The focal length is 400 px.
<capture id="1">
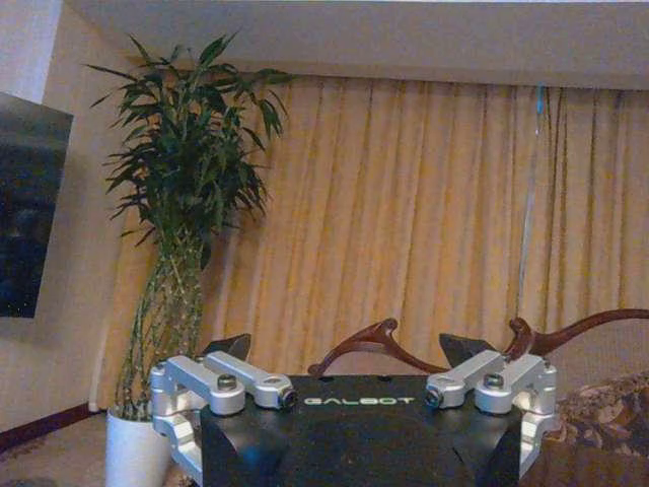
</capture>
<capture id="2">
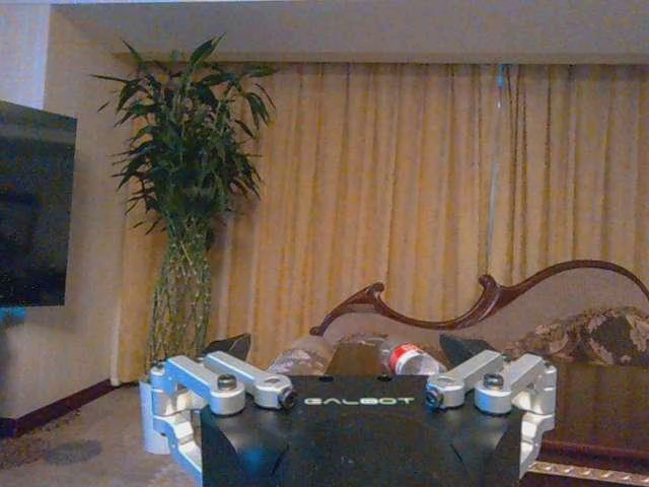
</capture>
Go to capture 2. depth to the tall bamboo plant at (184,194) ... 2.00 m.
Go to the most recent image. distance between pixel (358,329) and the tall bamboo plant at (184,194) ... 1.11 m.
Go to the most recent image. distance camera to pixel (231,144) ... 2.13 m.
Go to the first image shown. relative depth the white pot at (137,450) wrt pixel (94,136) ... -0.64 m.
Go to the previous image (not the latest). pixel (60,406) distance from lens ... 2.28 m.
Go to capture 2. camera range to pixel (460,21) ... 2.05 m.
